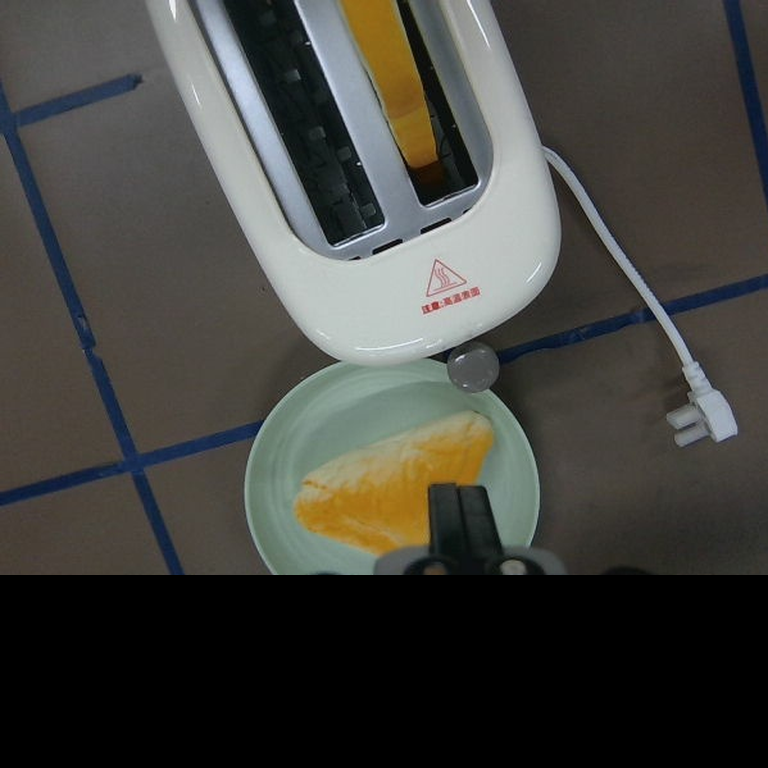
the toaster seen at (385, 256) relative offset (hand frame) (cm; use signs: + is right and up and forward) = [-2, 7, 9]
